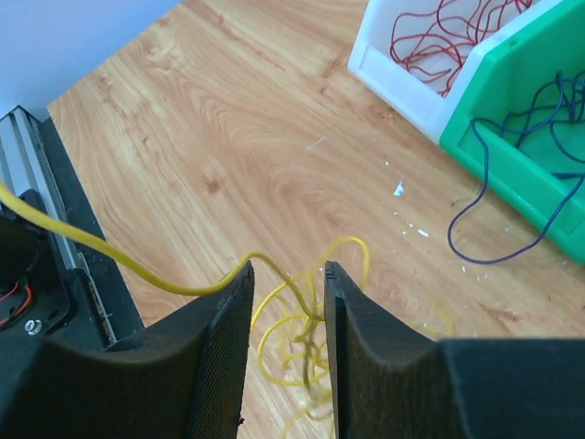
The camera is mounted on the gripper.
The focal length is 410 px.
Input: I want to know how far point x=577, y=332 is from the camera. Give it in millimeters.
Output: Roughly 225 mm
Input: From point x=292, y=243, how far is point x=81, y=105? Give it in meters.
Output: Roughly 0.402 m
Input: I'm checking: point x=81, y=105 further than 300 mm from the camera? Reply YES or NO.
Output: YES
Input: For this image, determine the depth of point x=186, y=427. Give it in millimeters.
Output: Roughly 63 mm
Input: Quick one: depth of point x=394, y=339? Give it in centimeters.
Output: Roughly 7.6 cm
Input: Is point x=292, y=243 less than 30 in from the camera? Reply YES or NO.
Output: YES
